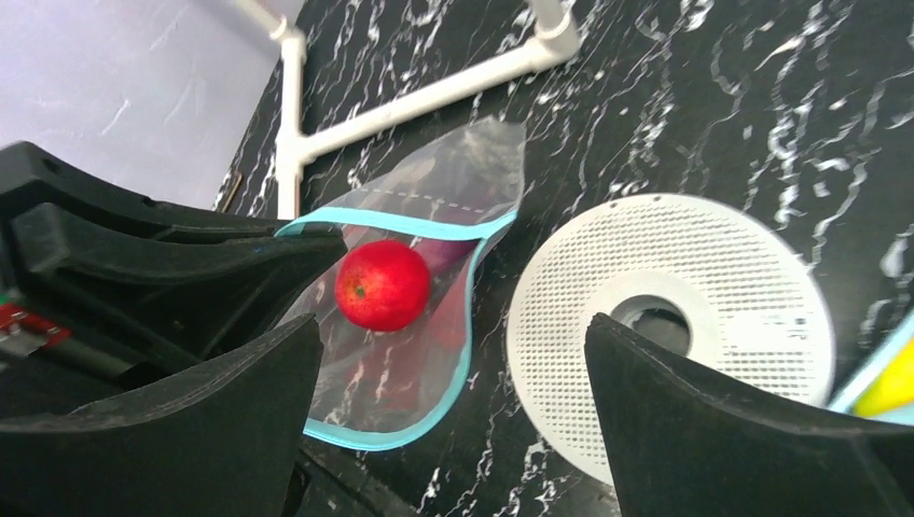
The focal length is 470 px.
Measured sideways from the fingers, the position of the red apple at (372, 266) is 3.8 centimeters left.
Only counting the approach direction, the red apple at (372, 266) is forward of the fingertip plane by 6.0 centimeters.
